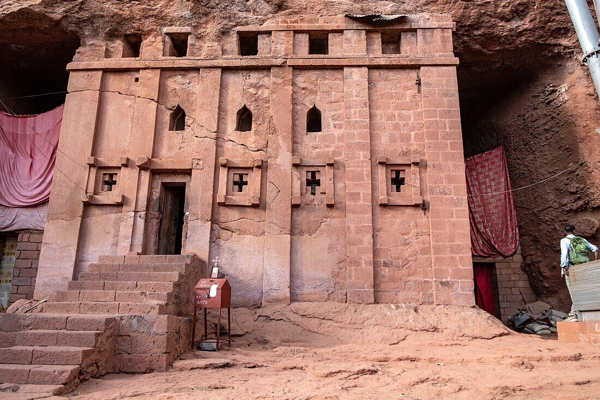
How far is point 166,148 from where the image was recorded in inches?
397

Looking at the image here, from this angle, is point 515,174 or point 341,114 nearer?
point 341,114

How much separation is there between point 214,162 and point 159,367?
4.89 m

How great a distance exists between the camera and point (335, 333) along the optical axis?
830cm

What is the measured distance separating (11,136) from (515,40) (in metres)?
13.2

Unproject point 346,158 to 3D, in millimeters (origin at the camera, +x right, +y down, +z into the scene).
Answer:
(1013, -900, 9703)

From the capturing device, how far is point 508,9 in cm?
1092

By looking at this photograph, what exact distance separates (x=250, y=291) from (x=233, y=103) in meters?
4.25

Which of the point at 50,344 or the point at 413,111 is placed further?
the point at 413,111

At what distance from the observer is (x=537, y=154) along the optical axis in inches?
492

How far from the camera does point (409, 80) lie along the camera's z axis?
10180 mm

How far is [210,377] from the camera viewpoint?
17.9 feet

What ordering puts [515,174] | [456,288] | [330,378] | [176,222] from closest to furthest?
[330,378], [456,288], [176,222], [515,174]

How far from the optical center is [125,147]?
10.2 metres

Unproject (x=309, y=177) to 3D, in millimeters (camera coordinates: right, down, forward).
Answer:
(195, -496, 9672)

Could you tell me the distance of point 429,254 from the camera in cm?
918

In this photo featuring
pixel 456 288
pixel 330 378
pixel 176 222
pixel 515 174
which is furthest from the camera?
pixel 515 174

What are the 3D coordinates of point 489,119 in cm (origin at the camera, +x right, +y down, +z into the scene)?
(602, -255, 1419)

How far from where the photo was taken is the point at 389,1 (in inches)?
427

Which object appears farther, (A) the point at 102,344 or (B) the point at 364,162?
(B) the point at 364,162

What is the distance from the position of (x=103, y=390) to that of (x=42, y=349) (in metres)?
1.11

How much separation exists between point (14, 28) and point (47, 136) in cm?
271

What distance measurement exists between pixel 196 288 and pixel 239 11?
7043 millimetres
